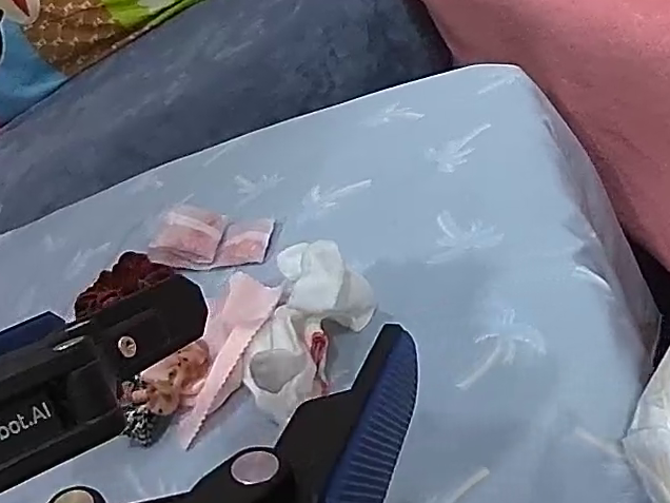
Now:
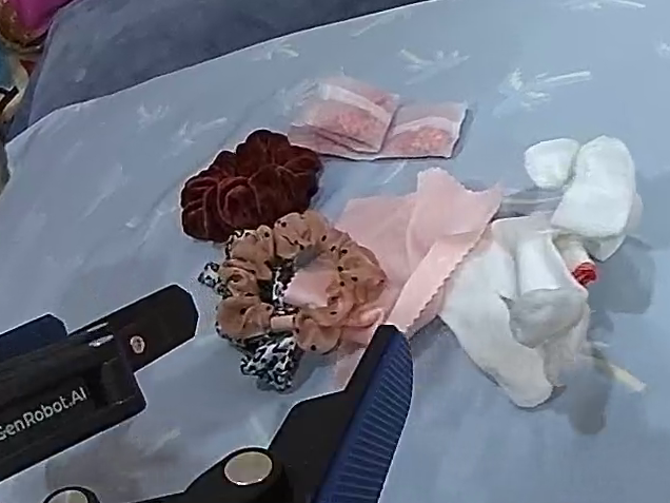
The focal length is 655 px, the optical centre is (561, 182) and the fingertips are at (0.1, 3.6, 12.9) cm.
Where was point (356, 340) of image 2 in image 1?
[188, 402]
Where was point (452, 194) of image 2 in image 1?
[252, 291]
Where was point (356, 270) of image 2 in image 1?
[187, 353]
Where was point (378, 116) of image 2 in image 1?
[211, 234]
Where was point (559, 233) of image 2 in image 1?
[302, 312]
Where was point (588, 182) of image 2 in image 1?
[311, 275]
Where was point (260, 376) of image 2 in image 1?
[128, 435]
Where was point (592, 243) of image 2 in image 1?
[318, 318]
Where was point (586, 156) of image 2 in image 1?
[309, 256]
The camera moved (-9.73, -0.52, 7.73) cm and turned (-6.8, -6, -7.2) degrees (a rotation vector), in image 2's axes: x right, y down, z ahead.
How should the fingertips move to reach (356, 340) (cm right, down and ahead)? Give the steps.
In image 1: (188, 402)
Lens distortion: too large to triangulate
Depth ≈ 25.5 cm
Right of the camera ≈ -8.5 cm
Down from the camera ≈ 6.5 cm
From the fingertips = (right, down, depth) - fingertips = (-8.5, 6.5, 25.5) - (0.1, 3.6, 12.9) = (-8.6, 2.9, 12.6) cm
Between the fingers? no
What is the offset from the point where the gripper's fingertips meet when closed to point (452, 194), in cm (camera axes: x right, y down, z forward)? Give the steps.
In image 1: (252, 291)
Lens distortion: too large to triangulate
Depth ≈ 28.3 cm
Right of the camera = (x - centre x) * depth / focal length = (452 - 561) * 28.3 / 655 = -4.7 cm
Down from the camera = (y - centre y) * depth / focal length = (194 - 182) * 28.3 / 655 = 0.5 cm
From the fingertips = (right, down, depth) - fingertips = (-4.7, 0.5, 28.3) - (0.1, 3.6, 12.9) = (-4.8, -3.1, 15.4) cm
Between the fingers? no
